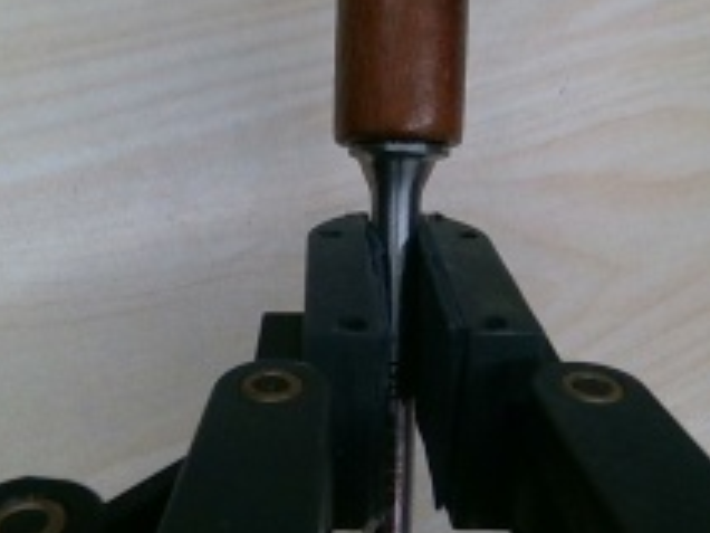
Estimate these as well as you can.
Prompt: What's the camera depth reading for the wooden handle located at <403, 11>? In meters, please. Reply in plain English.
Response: From the viewpoint of this photo, the wooden handle located at <403, 11> is 0.094 m away.

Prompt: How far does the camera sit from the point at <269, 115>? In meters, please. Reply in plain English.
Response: The picture puts the point at <269, 115> at a depth of 0.160 m.

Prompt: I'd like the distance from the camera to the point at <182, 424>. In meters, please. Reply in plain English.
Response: Along the camera's viewing axis, the point at <182, 424> is 0.142 m out.

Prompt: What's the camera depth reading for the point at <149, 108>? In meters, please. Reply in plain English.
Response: The camera sees the point at <149, 108> at a depth of 0.156 m.

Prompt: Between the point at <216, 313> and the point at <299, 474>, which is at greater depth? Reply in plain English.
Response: Between the point at <216, 313> and the point at <299, 474>, the greater distance from the camera belongs to the point at <216, 313>.

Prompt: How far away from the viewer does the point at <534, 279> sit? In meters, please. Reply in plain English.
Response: The distance from the camera to the point at <534, 279> is 0.161 m.

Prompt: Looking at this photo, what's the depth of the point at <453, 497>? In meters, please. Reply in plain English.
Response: The distance from the camera to the point at <453, 497> comes out to 0.087 m.

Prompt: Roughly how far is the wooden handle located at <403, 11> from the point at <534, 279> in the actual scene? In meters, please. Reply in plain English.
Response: Measured in 3D, the distance from the wooden handle located at <403, 11> to the point at <534, 279> is 0.083 m.

